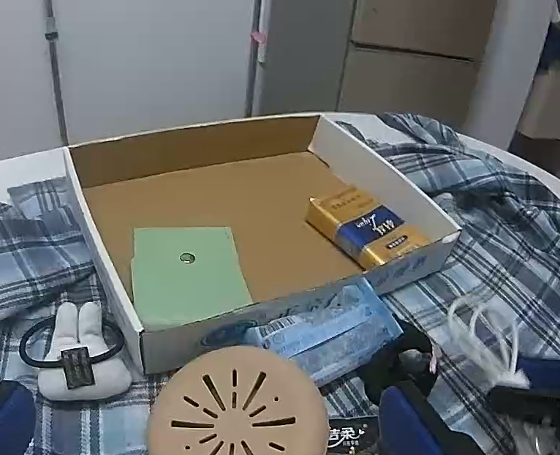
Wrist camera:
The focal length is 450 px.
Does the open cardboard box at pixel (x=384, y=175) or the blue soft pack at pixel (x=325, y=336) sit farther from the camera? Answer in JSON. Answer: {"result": "open cardboard box"}
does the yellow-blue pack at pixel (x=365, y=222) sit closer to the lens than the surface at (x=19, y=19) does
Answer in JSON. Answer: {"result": true}
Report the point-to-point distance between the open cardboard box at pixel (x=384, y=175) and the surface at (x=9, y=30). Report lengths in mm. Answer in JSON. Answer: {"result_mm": 1180}
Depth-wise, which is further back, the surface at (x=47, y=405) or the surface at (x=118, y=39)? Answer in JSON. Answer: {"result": "surface at (x=118, y=39)"}
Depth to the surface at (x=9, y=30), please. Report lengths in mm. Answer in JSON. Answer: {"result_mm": 1020}
